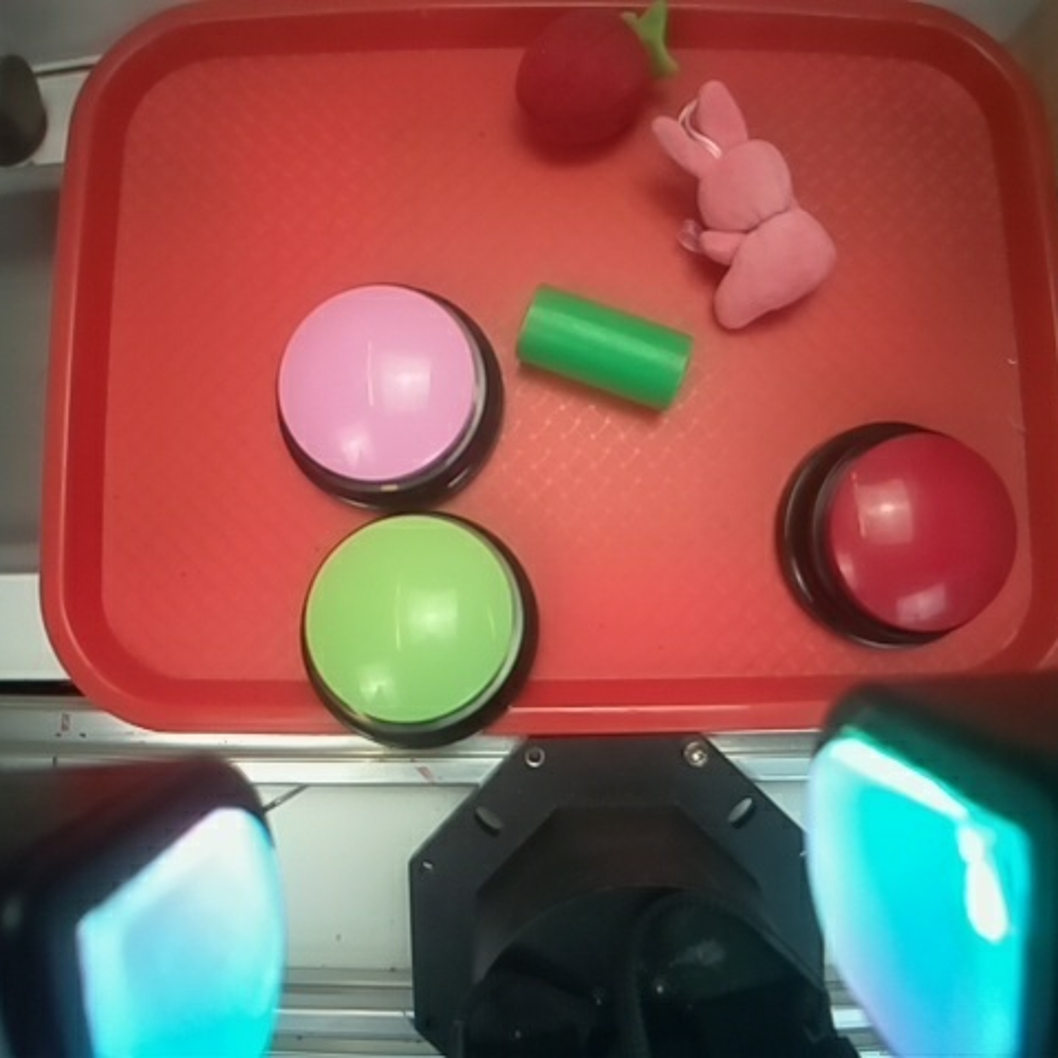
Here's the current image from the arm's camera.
(1) width of the light-green button near [415, 616] in inches? Return JSON.
Solution: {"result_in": 3.0}
(2) Now find how far the light-green button near [415, 616] is from the red tray near [170, 197]. Measure in inches. Return JSON.
Solution: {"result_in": 8.0}
(3) In the actual world, the red button near [915, 530] is how far from the pink button near [389, 384] in inches? Return JSON.
Solution: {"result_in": 7.4}
(4) Which one is deeper in the image, the light-green button near [415, 616] or the red tray? Return JSON.
Solution: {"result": "red tray"}
